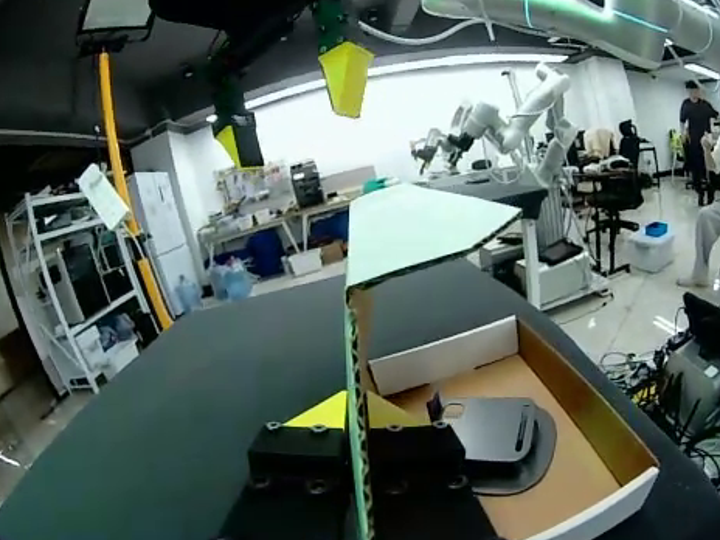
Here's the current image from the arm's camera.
Operator: Determine whether the tray at pixel (588, 455) or the surface at (503, 263) is closer to the camera.
Robot: The tray at pixel (588, 455).
Operator: Determine whether the surface at (542, 90) or the stand at pixel (498, 441) is closer to the camera.
Robot: The stand at pixel (498, 441).
Operator: Determine whether the surface at (306, 304) or the surface at (317, 433) is closer to the camera.
Robot: The surface at (317, 433).
Operator: Determine whether the surface at (411, 430) or the surface at (222, 396) is closer to the camera.
Robot: The surface at (411, 430).
Operator: In three-dimensional space, how far apart are the stand at pixel (498, 441) and the surface at (411, 430) in centimeters?
Robot: Roughly 12.0 cm.
Operator: Could you estimate how far the surface at (621, 247) is from the camera in centimeters?
Robot: Roughly 213.6 cm.
Operator: Compute the norm of the vector from the surface at (503, 263) to the tray at pixel (588, 455). Give it in centimeters.
Robot: Roughly 201.3 cm.
